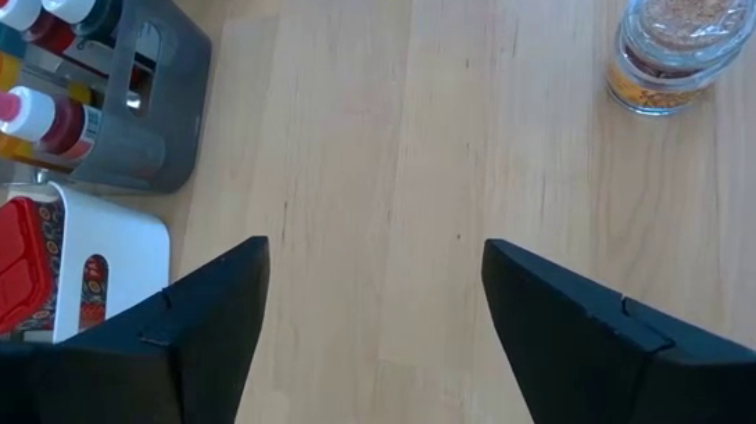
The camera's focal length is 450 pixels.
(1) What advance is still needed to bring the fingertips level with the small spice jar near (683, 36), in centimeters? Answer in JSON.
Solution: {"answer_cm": 6.8}
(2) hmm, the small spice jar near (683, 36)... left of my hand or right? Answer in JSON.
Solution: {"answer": "right"}
